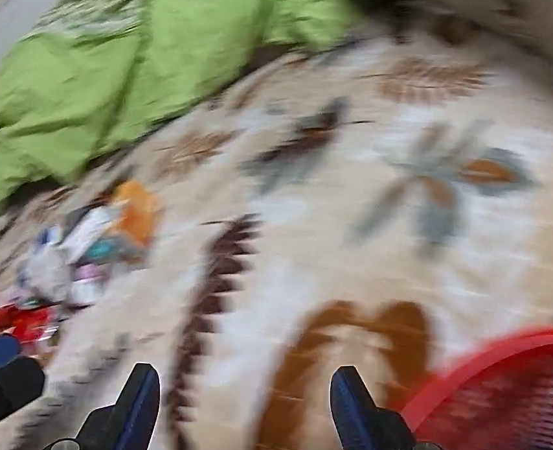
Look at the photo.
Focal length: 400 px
[request] the depth at pixel (397, 166), in inches? Format: JSON
[reply] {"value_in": 13.3}
[request] Let me know the depth of pixel (410, 152). Answer in inches. Format: JSON
[reply] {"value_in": 13.6}
[request] Estimate the distance that separates pixel (384, 6) and pixel (410, 152). Answer in inches. Format: JSON
[reply] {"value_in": 19.7}
[request] Measure the straight-line distance from pixel (414, 9) to pixel (272, 151). Answer in inches. Format: JSON
[reply] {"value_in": 17.5}
[request] Which of the two, pixel (414, 9) or pixel (289, 281), is further from the camera? Format: JSON
[reply] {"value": "pixel (414, 9)"}
